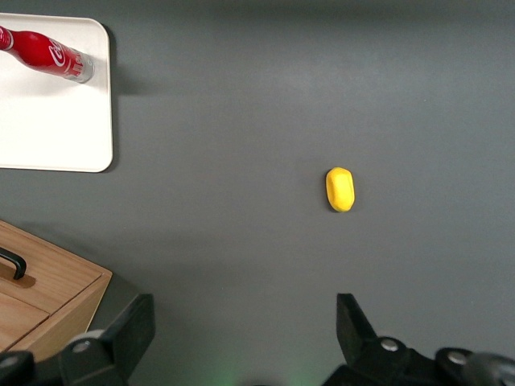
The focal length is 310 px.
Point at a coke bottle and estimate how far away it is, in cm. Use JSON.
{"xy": [47, 54], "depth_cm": 43.9}
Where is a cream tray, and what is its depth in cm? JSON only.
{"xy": [49, 129], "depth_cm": 56.8}
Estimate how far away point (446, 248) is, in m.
0.620
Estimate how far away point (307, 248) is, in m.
0.616
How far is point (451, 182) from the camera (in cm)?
59.7
